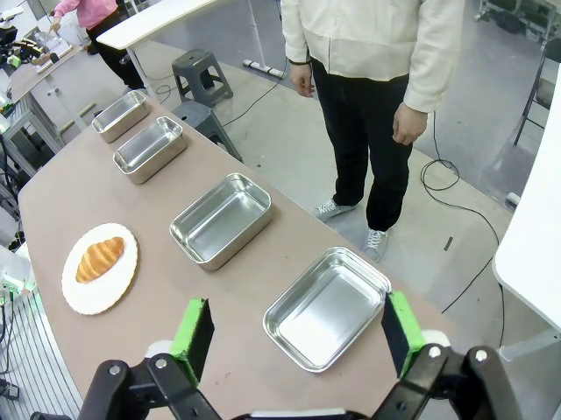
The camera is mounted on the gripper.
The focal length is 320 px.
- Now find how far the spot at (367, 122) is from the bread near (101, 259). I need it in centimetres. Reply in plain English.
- 83.0 centimeters
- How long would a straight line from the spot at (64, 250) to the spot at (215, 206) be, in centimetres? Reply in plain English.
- approx 43.3 centimeters
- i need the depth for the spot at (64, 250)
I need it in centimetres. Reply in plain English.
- The depth is 67.3 centimeters.
